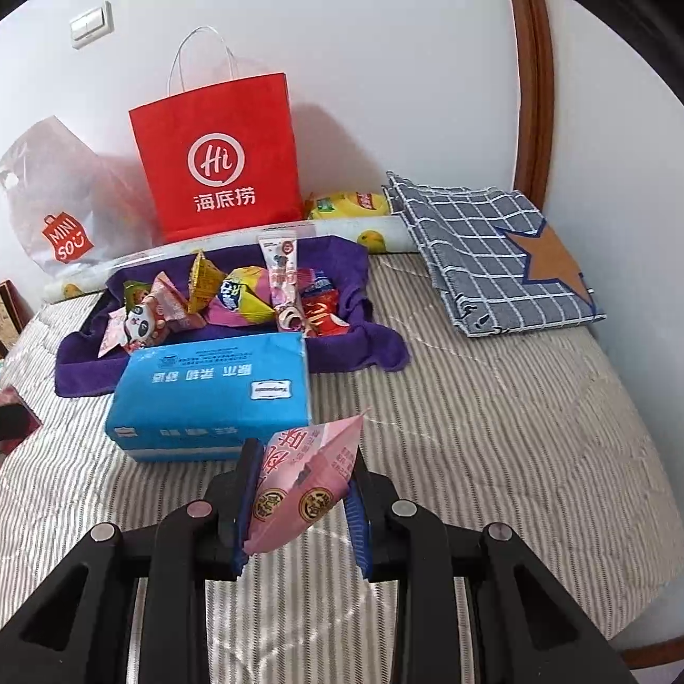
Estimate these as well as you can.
Q1. Which side should I shove the blue tissue pack from, right or left, so it slides out of the frame across the more distant side edge?
[a] left [b] right
A1. [a]

Q2. Suppose one were moved onto the camera's line of sight to the other, both keeping their distances. Which of the pink snack packet @ <306, 466> or the blue tissue pack would do the blocking?
[a] the blue tissue pack [b] the pink snack packet
A2. [b]

Q3. Would turning the camera right swing it toward or away from the blue tissue pack?
[a] toward [b] away from
A3. [b]

Q4. If an editor dragged the two together until they overlapped, respecting occlusion by depth, which of the blue tissue pack or the pink snack packet @ <306, 466> would stay fully visible?
[a] the pink snack packet [b] the blue tissue pack
A4. [a]

